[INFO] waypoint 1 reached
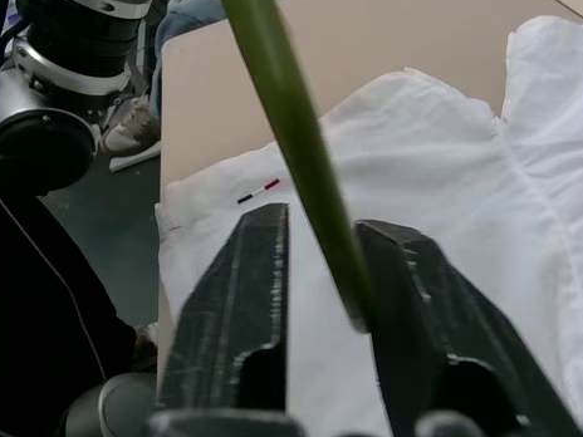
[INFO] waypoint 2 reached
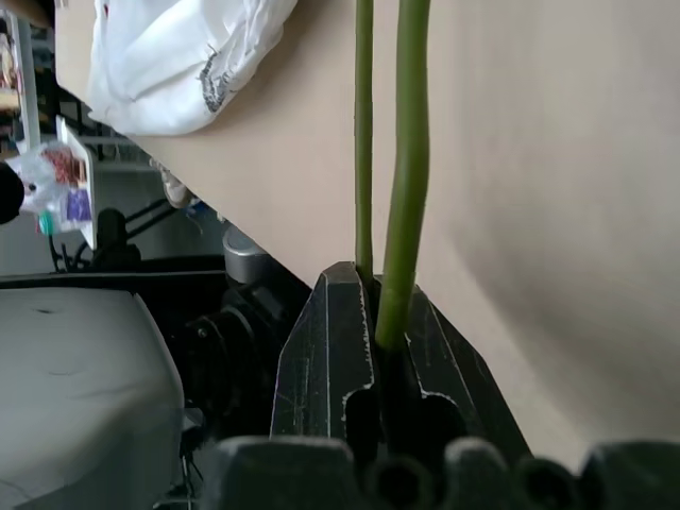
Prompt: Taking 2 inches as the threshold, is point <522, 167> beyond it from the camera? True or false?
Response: True.

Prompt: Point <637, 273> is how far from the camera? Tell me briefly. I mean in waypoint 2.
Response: Roughly 3.4 inches.

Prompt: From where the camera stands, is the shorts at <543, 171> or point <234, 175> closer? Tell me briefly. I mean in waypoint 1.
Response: It's the shorts at <543, 171>.

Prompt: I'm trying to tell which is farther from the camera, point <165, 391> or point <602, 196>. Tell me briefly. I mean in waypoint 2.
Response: Looks like point <165, 391>.

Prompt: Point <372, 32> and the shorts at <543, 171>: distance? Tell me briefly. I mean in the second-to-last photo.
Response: They're about 10.1 inches apart.

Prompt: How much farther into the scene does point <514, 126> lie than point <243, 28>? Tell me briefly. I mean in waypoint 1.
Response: The gap is 10.4 inches.

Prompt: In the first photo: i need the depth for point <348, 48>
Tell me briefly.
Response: It's 18.9 inches away.

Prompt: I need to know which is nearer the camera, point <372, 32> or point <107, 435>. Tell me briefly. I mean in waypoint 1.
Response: That's point <107, 435>.

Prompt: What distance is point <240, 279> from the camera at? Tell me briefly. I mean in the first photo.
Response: Somewhere near 2.7 inches.

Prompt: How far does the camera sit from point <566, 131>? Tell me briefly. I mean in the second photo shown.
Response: 3.7 inches.

